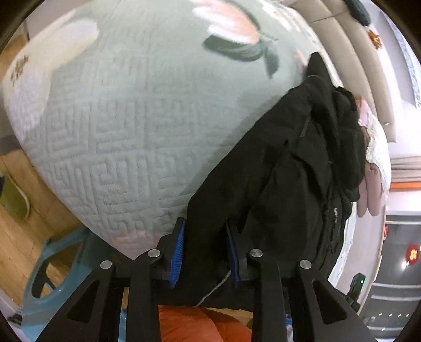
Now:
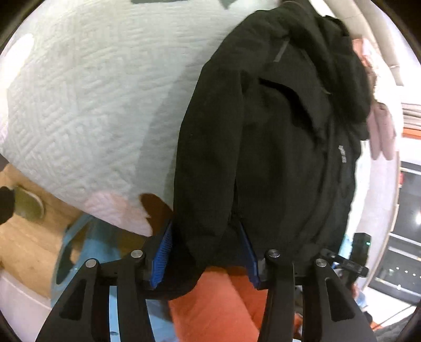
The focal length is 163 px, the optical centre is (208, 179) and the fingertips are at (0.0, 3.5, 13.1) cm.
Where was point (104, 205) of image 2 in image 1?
[139, 244]
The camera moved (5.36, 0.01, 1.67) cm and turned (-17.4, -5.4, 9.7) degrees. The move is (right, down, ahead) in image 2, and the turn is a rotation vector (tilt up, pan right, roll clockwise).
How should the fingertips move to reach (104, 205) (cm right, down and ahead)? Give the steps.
Match in image 1: (139, 244)
Lens distortion: too large to triangulate
Estimated depth ≈ 11.4 cm
Right of the camera ≈ -8.6 cm
Down from the camera ≈ 2.2 cm
Offset = (right, down, depth) - fingertips = (-8.6, 2.2, 11.4) - (0.0, 3.5, 13.1) = (-8.6, -1.3, -1.7) cm
Is that point where the fingertips would close? no
